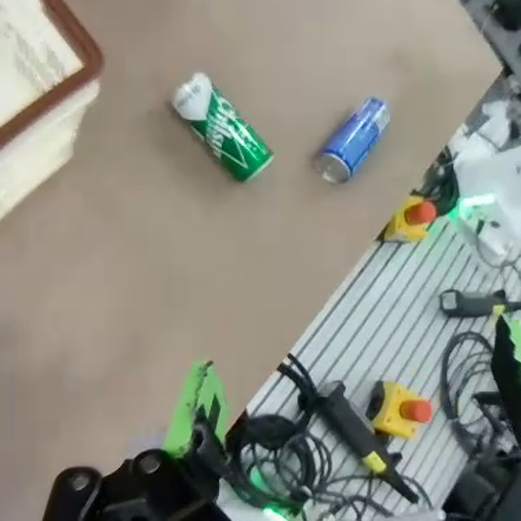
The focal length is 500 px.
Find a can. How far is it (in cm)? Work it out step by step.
Location: (236, 145)
Endpoints: (184, 85), (259, 171)
Span in pixels = √((259 − 184)² + (171 − 85)²) = 114 px
Physical span ≈ 13.0 cm
Distance = focal length × physical span ÷ span in pixels = 500 × 13.0 ÷ 114 = 57.0 cm
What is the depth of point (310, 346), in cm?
76.3
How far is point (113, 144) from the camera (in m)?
0.515
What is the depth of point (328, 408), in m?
0.714
